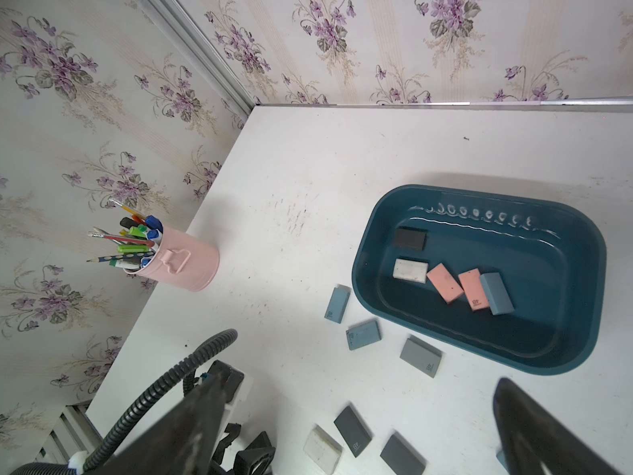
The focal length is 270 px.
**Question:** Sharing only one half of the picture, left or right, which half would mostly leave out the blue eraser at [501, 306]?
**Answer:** Left.

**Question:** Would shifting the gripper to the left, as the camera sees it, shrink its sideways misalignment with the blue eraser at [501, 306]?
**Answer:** No.

